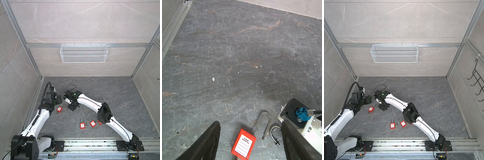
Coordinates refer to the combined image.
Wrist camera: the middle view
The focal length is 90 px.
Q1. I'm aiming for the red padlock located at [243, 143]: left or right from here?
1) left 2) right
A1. 1

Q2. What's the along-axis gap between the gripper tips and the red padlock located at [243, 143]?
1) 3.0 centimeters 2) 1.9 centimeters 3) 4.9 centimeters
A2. 3

